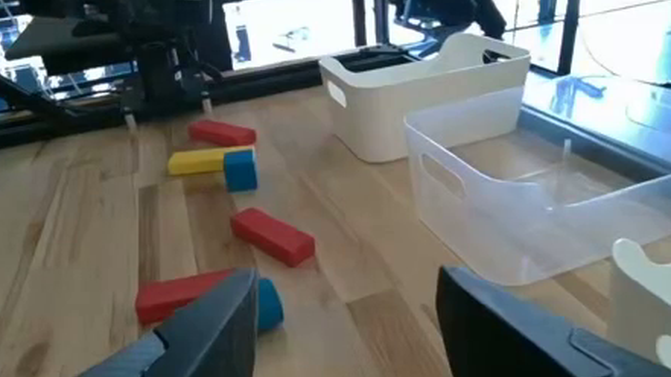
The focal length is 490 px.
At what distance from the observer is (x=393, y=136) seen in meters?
0.49

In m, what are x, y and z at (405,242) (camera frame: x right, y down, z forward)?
(0.053, 0.042, 0.382)

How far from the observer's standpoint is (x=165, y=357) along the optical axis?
0.06 m

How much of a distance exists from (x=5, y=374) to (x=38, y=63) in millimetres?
880

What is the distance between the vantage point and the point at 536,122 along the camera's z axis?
535mm

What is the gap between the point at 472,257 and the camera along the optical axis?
346 millimetres

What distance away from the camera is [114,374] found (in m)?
0.06

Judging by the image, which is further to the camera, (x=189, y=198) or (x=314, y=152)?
(x=314, y=152)

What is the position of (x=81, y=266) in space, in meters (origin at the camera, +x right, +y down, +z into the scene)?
(-0.206, 0.063, 0.383)

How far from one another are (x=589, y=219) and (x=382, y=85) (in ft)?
0.70

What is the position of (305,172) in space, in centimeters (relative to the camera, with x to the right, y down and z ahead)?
(-3.2, -1.6, 50.2)

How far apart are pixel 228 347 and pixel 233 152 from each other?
1.364 ft

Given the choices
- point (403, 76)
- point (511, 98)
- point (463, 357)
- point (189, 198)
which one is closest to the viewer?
point (463, 357)

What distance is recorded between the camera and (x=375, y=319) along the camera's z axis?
1.013ft

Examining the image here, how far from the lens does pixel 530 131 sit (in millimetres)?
539

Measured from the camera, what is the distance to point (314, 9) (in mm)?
2648

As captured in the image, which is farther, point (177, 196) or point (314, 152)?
point (314, 152)

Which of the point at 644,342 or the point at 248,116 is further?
the point at 248,116

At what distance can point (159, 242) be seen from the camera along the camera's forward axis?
40.7 centimetres

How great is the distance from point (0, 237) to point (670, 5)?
541.0 centimetres

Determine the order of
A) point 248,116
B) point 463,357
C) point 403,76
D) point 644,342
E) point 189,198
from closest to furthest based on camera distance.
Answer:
point 463,357, point 644,342, point 189,198, point 403,76, point 248,116

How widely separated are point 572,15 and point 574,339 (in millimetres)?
3543

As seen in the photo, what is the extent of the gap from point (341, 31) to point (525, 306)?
2.78 meters
